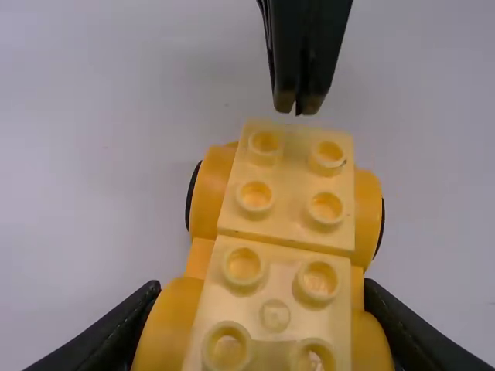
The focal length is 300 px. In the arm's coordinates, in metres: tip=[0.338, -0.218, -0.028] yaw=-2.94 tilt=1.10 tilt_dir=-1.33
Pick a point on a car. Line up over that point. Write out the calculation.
Car: pixel (287, 244)
Where the gripper would land: (255, 297)
Error right in the picture ≈ 0.010 m
Error up in the picture ≈ 0.002 m
Picture right, in the arm's axes = (cos(yaw), sin(yaw)) = (cos(-2.94), sin(-2.94)) = (-0.980, -0.200)
Picture up, in the arm's axes = (-sin(yaw), cos(yaw)) = (0.200, -0.980)
Move = error right * picture right + error up * picture up = 0.010 * (-0.980, -0.200) + 0.002 * (0.200, -0.980) = (-0.009, -0.004) m
New position = tip + move = (0.338, -0.218) + (-0.009, -0.004) = (0.329, -0.222) m
Distance to move = sqrt((-0.009)^2 + (-0.004)^2) = 0.010 m
Lined up before the move (within 0.02 m)? 0.010 < 0.02, so yes
